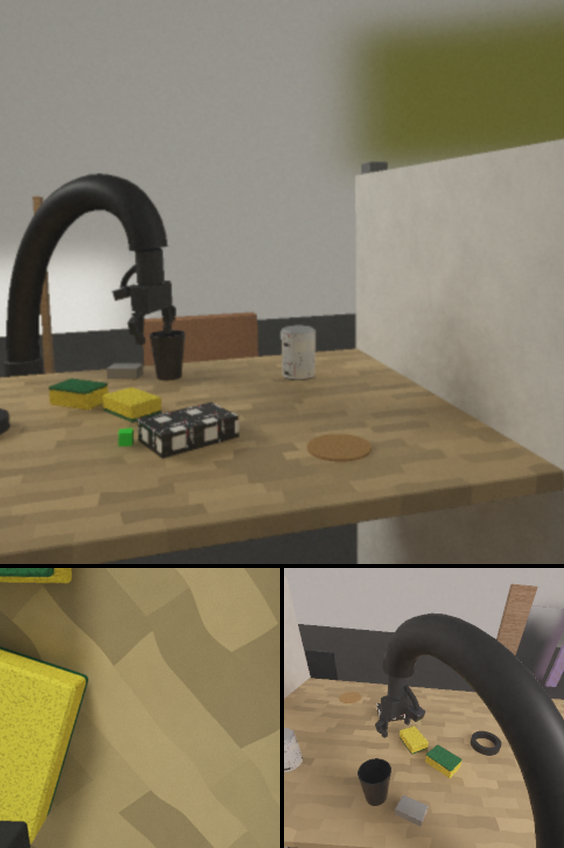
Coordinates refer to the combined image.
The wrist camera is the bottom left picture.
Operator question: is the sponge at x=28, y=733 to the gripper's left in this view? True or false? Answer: True
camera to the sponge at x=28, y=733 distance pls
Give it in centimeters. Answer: 17 centimetres
